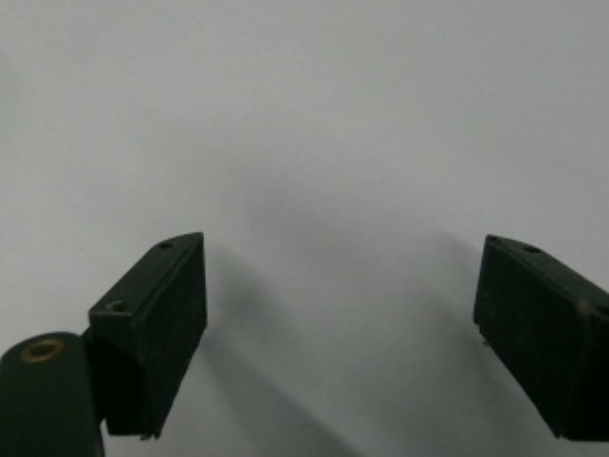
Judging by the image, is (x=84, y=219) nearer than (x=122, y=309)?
No

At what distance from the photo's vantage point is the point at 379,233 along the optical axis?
4.81 inches

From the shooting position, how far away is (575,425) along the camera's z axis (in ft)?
0.211

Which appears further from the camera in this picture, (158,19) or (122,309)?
(158,19)

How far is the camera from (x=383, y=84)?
14.7 centimetres

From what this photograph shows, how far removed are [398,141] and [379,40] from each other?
4.7 cm

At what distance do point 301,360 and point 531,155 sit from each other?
3.90 inches

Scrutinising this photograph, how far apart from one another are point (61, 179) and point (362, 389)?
0.108m

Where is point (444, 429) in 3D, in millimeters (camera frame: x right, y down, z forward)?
(34, 49, 100)

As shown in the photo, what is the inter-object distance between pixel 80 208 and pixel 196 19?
0.087 m

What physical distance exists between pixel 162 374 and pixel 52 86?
0.123 m

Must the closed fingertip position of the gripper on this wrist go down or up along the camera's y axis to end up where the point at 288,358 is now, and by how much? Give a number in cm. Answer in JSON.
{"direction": "down", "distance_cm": 2.7}

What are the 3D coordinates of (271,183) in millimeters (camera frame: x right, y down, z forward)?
(-10, -14, 128)

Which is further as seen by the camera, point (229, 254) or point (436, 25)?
point (436, 25)

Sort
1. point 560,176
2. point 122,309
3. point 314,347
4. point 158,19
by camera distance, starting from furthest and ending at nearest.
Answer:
point 158,19 > point 560,176 > point 314,347 > point 122,309

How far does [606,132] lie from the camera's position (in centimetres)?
14.0

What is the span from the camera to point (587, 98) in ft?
0.480

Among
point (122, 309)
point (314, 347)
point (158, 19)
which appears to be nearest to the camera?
point (122, 309)

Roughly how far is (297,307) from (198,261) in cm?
3.5

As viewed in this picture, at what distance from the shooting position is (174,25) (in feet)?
0.516

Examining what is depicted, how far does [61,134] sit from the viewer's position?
0.442 feet

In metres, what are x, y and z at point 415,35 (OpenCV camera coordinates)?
(0.043, -0.074, 0.158)

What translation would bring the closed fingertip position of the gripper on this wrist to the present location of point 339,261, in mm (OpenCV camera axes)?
(2, 3, 5)

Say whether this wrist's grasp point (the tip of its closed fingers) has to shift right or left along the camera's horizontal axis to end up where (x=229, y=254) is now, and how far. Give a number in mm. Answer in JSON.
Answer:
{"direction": "left", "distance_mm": 29}

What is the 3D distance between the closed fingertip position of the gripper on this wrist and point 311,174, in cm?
3.0

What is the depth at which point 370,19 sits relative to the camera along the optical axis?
161mm

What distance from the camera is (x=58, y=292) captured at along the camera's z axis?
112 millimetres
